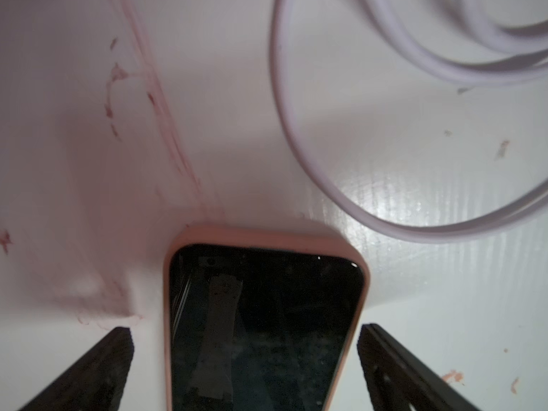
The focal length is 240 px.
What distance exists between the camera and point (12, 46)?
62 mm

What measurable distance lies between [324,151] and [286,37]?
0.04m

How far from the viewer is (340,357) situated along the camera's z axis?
0.346 ft

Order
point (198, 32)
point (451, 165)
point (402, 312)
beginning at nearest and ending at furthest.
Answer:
point (198, 32) → point (451, 165) → point (402, 312)

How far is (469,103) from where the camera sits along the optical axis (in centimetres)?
8.5

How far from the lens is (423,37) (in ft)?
0.25

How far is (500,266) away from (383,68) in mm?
92

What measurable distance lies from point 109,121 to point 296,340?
103mm

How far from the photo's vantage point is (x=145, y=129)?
2.96 inches

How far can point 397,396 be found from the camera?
8.6 centimetres

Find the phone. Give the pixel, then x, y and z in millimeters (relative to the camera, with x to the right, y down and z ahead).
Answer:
(263,321), at (-5, 43, 95)

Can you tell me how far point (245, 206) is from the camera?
8.9cm

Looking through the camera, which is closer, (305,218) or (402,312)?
(305,218)

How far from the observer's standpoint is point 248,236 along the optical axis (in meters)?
0.09

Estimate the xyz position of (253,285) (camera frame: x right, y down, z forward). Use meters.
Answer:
(-0.008, 0.028, 0.089)

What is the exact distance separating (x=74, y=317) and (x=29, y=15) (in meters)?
0.11

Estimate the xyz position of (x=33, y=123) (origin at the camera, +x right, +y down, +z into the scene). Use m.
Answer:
(-0.080, -0.026, 0.070)

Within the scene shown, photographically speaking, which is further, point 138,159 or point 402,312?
point 402,312
